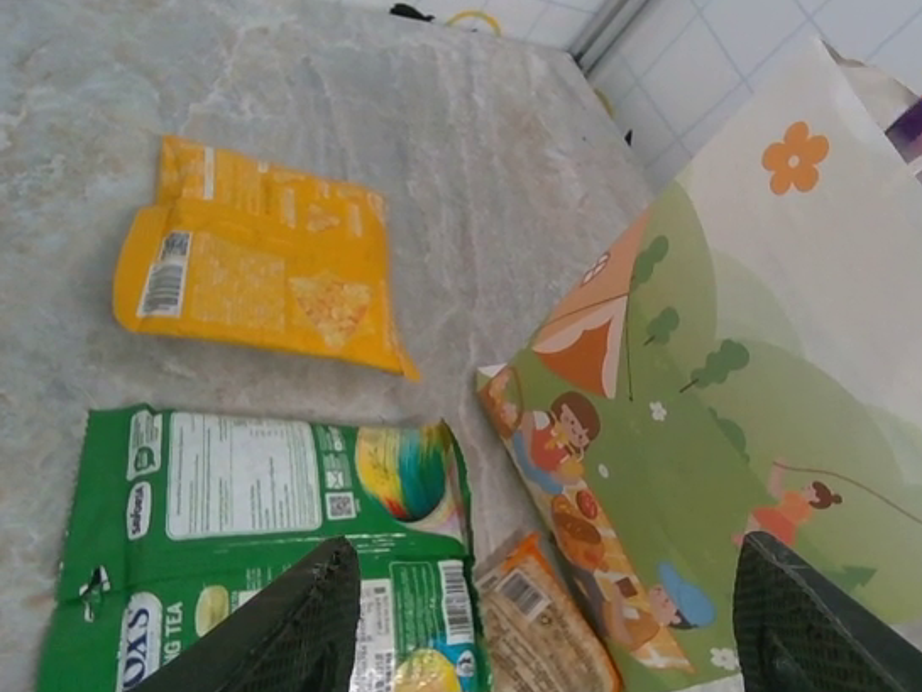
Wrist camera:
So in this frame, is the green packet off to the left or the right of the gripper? left
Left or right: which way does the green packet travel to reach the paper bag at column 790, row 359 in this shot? right
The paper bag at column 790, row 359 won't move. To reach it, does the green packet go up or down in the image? up
